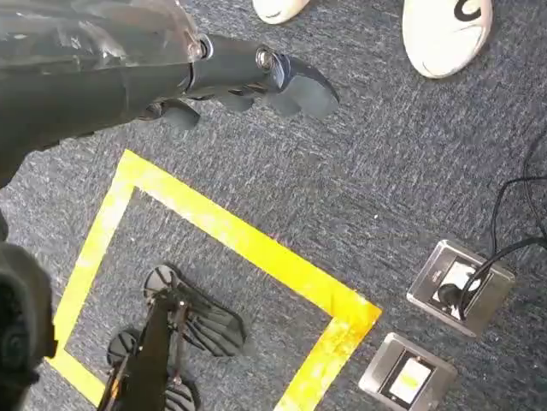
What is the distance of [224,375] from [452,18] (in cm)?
66.2

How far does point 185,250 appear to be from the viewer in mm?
656

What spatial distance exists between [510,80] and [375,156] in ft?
0.636

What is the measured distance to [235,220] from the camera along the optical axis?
24.78 inches

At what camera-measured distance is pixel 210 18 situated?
24.55 inches

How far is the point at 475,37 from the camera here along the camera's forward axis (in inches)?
19.41

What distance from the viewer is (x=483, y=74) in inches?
20.10

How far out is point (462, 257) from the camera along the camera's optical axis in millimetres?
533

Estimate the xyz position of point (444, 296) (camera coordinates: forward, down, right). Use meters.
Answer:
(0.541, 0.131, 0.245)

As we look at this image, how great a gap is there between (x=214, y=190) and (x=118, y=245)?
23.2cm

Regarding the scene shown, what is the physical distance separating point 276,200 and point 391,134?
20.4 cm

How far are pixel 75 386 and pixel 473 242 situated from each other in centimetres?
82.1

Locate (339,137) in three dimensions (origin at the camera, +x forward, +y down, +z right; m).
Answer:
(0.573, -0.105, 0.101)

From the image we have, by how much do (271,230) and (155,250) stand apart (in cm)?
22.6

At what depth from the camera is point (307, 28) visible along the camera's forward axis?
22.70 inches

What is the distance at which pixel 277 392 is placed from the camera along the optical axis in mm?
633

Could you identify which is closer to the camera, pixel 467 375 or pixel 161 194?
pixel 467 375

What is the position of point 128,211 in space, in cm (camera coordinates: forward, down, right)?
(68.2, 1.2, -27.7)

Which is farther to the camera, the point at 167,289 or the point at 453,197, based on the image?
the point at 167,289

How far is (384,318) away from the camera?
57.3 cm
